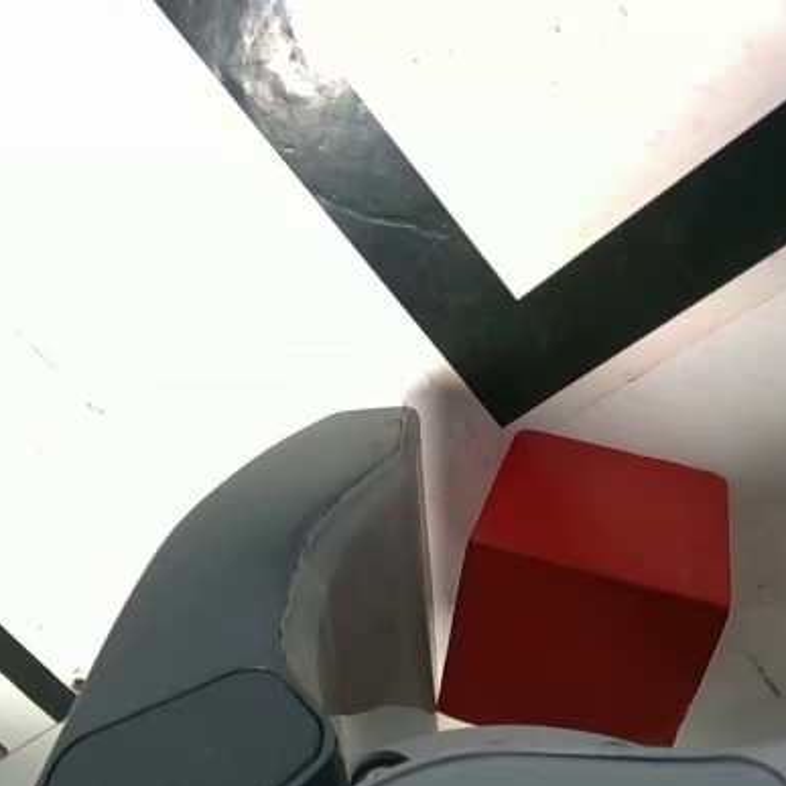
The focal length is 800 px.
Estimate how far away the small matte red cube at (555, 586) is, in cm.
11.6
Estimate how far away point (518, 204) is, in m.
0.13
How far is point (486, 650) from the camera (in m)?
0.13
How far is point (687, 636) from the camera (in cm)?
11.5
